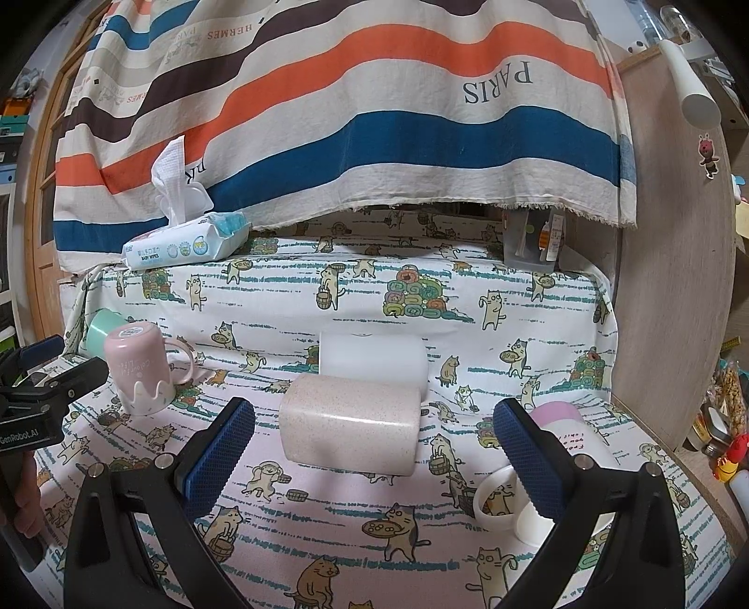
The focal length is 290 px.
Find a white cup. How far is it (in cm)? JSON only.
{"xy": [378, 358], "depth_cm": 28.3}
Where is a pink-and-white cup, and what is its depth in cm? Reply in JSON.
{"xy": [134, 347], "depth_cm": 22.7}
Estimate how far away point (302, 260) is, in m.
0.34
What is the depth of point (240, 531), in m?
0.14
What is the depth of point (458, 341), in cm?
35.1
